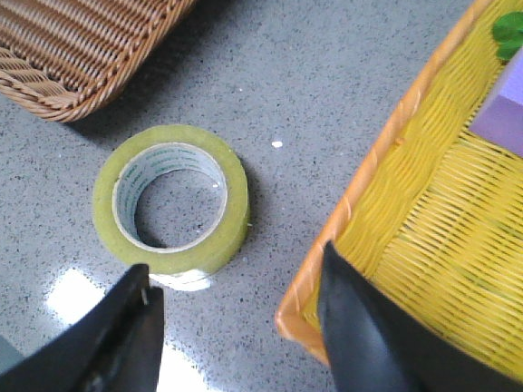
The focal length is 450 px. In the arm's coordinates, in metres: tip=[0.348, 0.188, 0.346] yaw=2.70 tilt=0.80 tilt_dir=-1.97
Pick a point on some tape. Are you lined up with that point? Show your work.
Tape: at (161, 150)
Where the gripper would land, going straight down: (258, 349)
Offset right in the picture ≈ -0.065 m
Offset up in the picture ≈ 0.137 m
Picture right, in the arm's axes = (cos(yaw), sin(yaw)) = (cos(2.70), sin(2.70)) = (-0.904, 0.427)
Picture up, in the arm's axes = (-sin(yaw), cos(yaw)) = (-0.427, -0.904)
Move = offset right × picture right + offset up × picture up = -0.065 × (-0.904, 0.427) + 0.137 × (-0.427, -0.904) = (0.000, -0.152) m
Goal = tip + move = (0.348, 0.188) + (0.000, -0.152) = (0.348, 0.036) m
Distance to move = √(0.000² + (-0.152)²) = 0.152 m
Lined up (within 0.02 m)? 0.152 ≥ 0.02, so no
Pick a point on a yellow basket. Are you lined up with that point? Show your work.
Yellow basket: at (427, 220)
Where the gripper would land, going straight down: (258, 349)
Offset right in the picture ≈ 0.128 m
Offset up in the picture ≈ 0.085 m
Picture right, in the arm's axes = (cos(yaw), sin(yaw)) = (cos(2.70), sin(2.70)) = (-0.904, 0.427)
Picture up, in the arm's axes = (-sin(yaw), cos(yaw)) = (-0.427, -0.904)
Move = offset right × picture right + offset up × picture up = 0.128 × (-0.904, 0.427) + 0.085 × (-0.427, -0.904) = (-0.152, -0.022) m
Goal = tip + move = (0.348, 0.188) + (-0.152, -0.022) = (0.196, 0.166) m
Distance to move = √((-0.152)² + (-0.022)²) = 0.154 m
Lined up (within 0.02 m)? 0.154 ≥ 0.02, so no
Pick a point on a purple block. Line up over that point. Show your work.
Purple block: at (498, 122)
Where the gripper would land, going straight down: (258, 349)
Offset right in the picture ≈ 0.180 m
Offset up in the picture ≈ 0.146 m
Picture right, in the arm's axes = (cos(yaw), sin(yaw)) = (cos(2.70), sin(2.70)) = (-0.904, 0.427)
Picture up, in the arm's axes = (-sin(yaw), cos(yaw)) = (-0.427, -0.904)
Move = offset right × picture right + offset up × picture up = 0.180 × (-0.904, 0.427) + 0.146 × (-0.427, -0.904) = (-0.225, -0.055) m
Goal = tip + move = (0.348, 0.188) + (-0.225, -0.055) = (0.123, 0.133) m
Distance to move = √((-0.225)² + (-0.055)²) = 0.232 m
Lined up before the move (within 0.02 m)? 0.232 ≥ 0.02, so no
